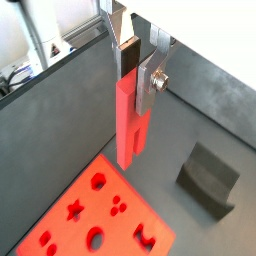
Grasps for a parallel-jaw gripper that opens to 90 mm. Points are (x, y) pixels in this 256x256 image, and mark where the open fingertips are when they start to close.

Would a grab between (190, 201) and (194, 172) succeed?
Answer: Yes

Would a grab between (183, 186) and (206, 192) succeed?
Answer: No

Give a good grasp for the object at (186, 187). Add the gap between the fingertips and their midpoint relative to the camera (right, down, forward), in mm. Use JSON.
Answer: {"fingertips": [[192, 203], [202, 182]], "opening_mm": 53, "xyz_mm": [178, 117, 383]}

